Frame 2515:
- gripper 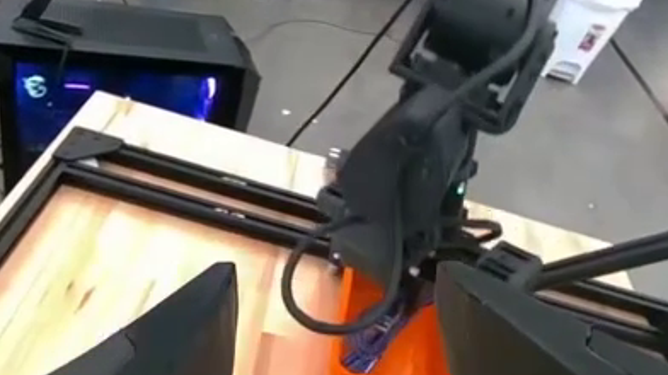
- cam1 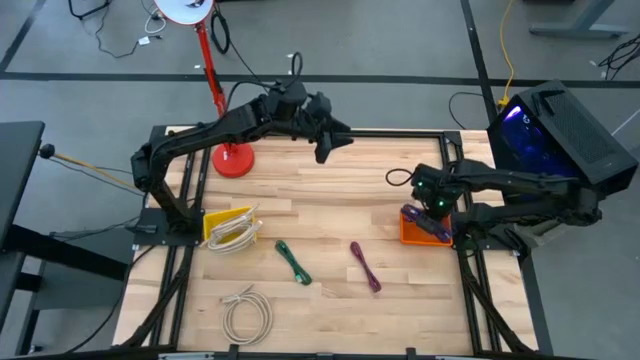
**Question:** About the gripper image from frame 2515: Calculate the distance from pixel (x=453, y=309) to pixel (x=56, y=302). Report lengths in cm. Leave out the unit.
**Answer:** 47.0

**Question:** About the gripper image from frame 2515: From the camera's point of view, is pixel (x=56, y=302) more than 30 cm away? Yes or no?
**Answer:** Yes.

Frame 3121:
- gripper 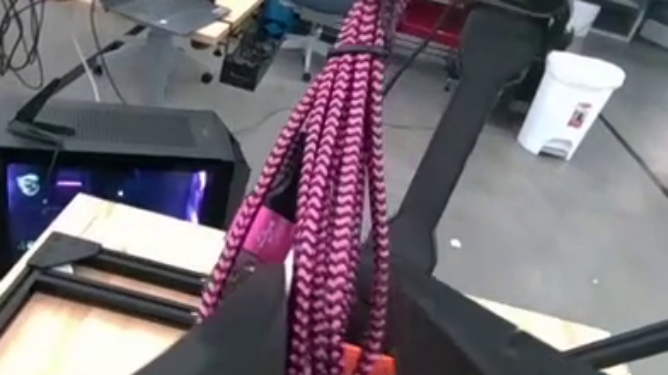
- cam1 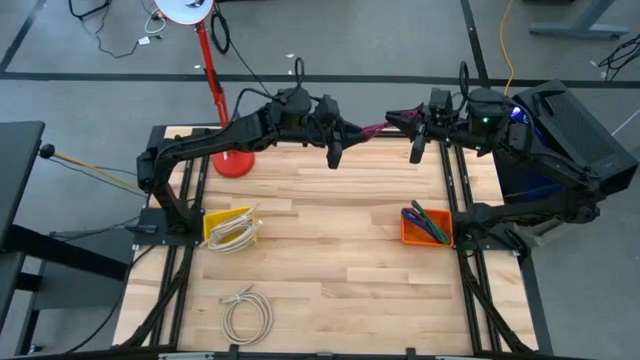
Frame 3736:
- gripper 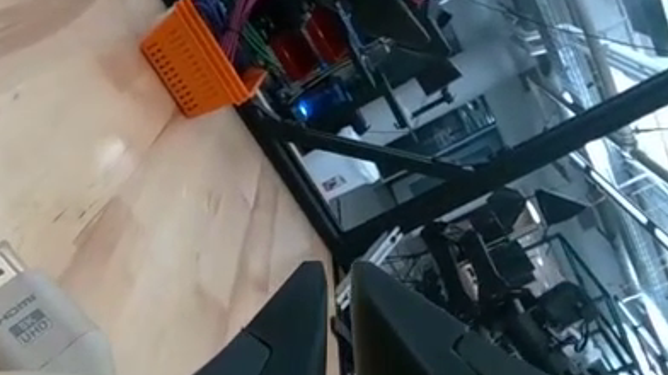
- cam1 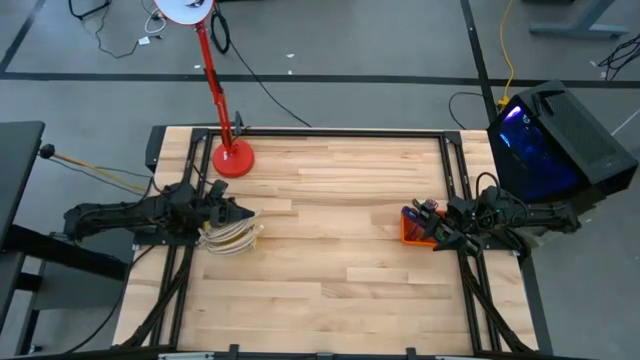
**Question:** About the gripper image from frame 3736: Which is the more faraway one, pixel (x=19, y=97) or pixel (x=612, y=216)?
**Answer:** pixel (x=612, y=216)

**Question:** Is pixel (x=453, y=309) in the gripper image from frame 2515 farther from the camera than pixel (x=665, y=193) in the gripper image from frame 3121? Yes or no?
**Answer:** No.

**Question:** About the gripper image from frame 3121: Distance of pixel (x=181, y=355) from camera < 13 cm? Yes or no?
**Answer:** Yes.

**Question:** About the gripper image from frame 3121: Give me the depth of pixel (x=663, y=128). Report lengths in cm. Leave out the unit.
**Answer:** 505.7

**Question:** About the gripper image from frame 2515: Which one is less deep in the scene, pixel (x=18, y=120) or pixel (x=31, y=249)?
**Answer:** pixel (x=31, y=249)

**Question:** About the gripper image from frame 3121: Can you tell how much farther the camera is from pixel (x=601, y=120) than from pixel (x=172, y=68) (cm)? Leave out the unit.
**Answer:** 141.7

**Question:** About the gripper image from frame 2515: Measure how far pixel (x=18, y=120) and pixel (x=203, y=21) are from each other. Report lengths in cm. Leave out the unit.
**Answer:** 49.5

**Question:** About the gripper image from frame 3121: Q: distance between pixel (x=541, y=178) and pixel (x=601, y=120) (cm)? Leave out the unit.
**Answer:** 172.5

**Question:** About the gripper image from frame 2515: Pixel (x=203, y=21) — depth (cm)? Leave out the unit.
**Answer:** 135.4

